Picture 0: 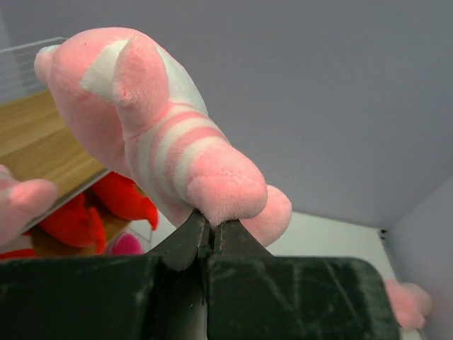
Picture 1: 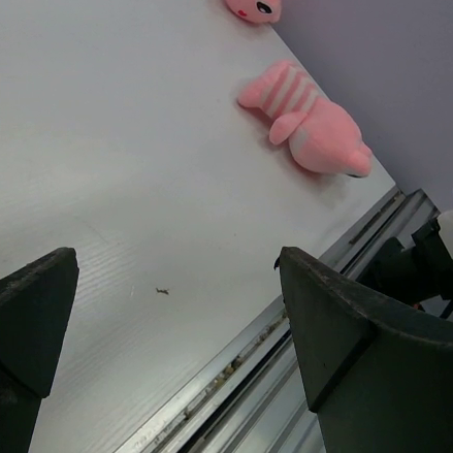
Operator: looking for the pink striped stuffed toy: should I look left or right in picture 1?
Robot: right
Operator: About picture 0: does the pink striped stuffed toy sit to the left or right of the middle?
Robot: left
